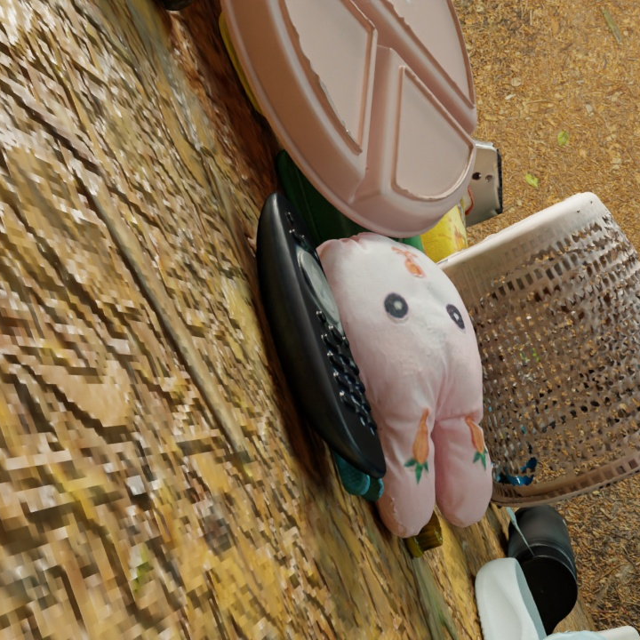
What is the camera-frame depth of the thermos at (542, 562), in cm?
81.9
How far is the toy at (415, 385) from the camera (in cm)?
41.5
